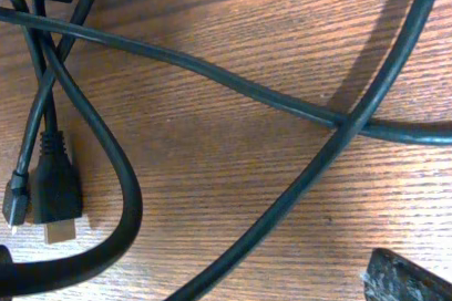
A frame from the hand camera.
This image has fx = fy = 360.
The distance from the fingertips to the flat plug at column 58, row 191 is 9.4 centimeters.
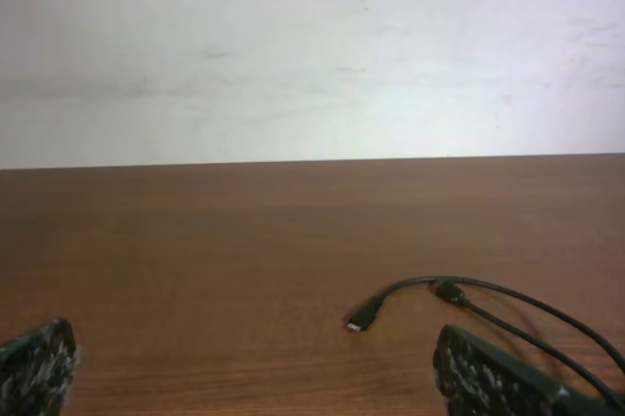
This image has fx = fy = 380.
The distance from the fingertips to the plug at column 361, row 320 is 25.1 centimeters.
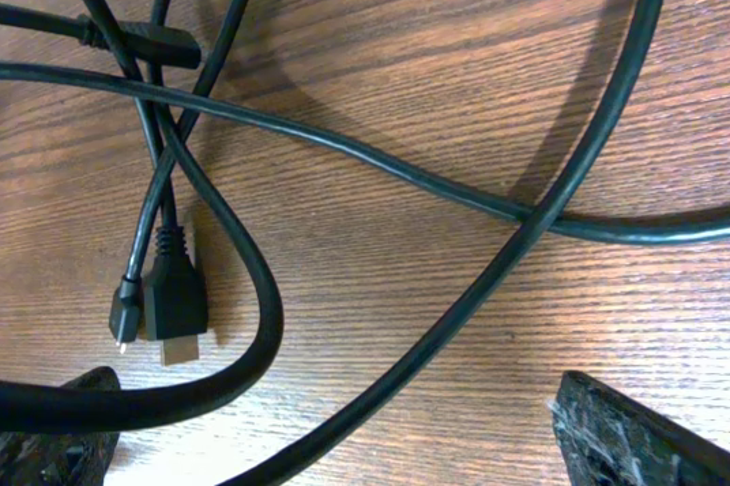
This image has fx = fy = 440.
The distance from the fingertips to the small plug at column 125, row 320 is 12.0 centimeters.
